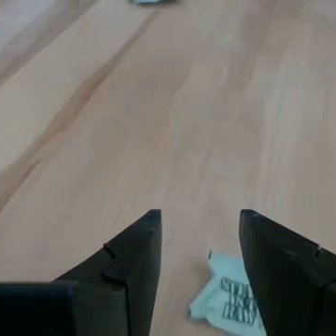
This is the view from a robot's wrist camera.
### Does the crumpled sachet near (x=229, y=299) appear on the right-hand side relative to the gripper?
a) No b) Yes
b)

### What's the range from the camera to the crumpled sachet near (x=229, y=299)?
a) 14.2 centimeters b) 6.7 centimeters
a)

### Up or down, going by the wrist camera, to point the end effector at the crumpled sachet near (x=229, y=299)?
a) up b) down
b)

